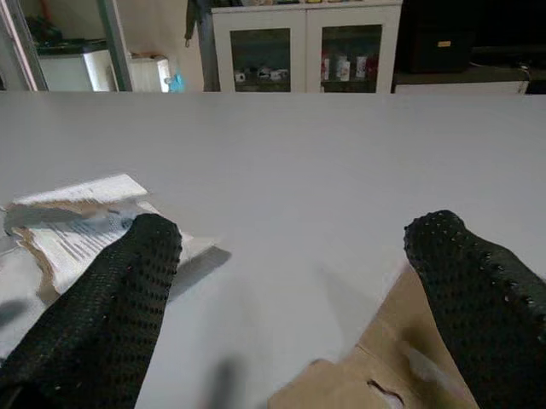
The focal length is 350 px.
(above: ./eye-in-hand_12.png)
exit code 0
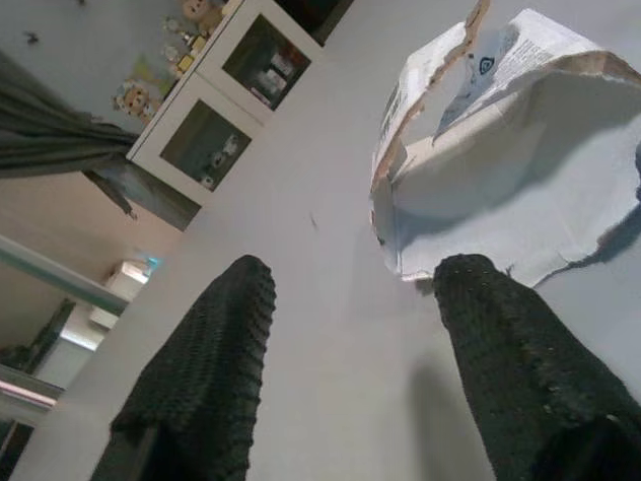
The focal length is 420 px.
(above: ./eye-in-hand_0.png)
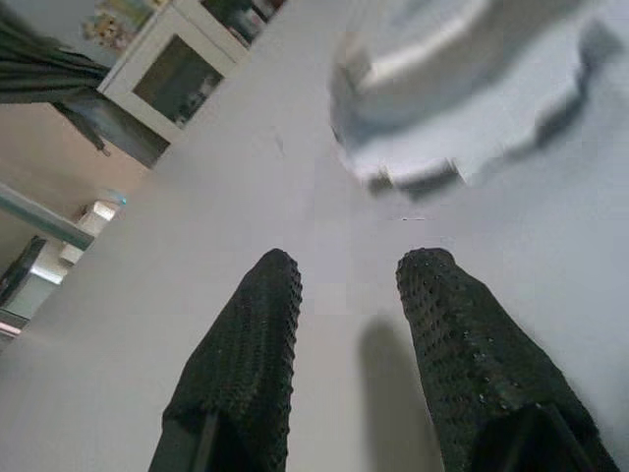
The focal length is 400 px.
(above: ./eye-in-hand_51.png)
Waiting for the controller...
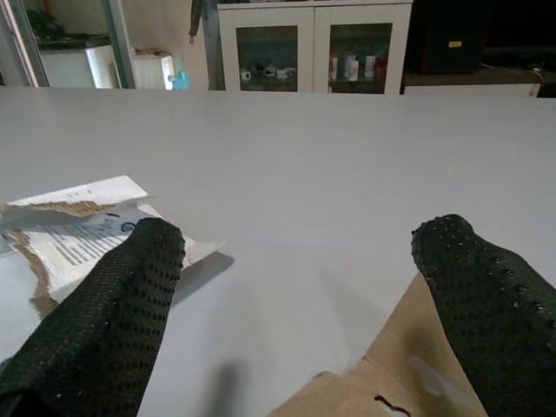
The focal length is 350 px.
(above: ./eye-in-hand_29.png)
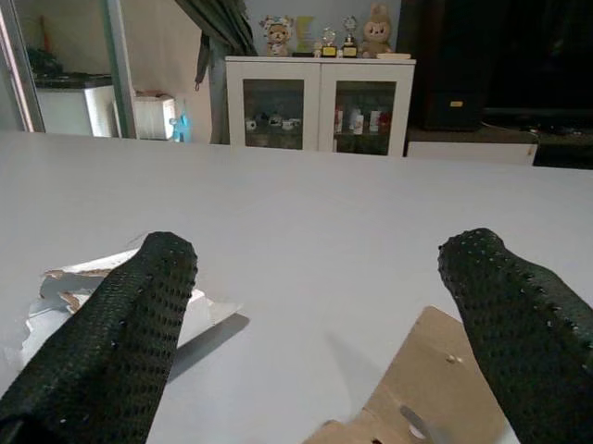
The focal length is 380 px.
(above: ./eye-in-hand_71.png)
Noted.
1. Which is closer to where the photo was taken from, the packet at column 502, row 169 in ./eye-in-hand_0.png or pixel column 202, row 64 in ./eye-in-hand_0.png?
the packet at column 502, row 169 in ./eye-in-hand_0.png
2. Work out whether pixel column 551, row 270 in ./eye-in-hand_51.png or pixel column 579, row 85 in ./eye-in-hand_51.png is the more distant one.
pixel column 579, row 85 in ./eye-in-hand_51.png
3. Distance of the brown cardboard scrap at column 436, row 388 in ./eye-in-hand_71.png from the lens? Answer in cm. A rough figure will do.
18 cm
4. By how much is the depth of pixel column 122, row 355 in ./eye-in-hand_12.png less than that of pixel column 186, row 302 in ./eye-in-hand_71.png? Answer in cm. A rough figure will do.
3 cm
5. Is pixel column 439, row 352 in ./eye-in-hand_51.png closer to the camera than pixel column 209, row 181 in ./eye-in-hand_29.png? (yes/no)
yes
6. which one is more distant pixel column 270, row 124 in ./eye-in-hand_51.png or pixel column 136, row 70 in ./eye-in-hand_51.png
pixel column 136, row 70 in ./eye-in-hand_51.png
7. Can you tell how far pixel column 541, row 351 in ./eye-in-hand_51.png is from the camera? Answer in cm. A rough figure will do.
6 cm
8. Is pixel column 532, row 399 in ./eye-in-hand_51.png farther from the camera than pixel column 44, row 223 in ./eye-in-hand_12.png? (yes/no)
no
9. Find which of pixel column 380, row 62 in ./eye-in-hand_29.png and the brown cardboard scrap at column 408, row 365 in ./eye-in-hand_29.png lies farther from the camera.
pixel column 380, row 62 in ./eye-in-hand_29.png
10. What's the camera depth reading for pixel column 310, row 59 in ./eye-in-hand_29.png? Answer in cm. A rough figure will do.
123 cm
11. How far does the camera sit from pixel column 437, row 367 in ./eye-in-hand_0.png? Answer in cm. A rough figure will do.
15 cm
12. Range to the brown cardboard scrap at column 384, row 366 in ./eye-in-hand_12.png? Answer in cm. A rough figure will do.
15 cm
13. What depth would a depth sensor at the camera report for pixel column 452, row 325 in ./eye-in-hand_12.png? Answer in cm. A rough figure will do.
8 cm
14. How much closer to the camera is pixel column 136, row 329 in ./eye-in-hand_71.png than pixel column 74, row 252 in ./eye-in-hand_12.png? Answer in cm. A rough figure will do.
11 cm
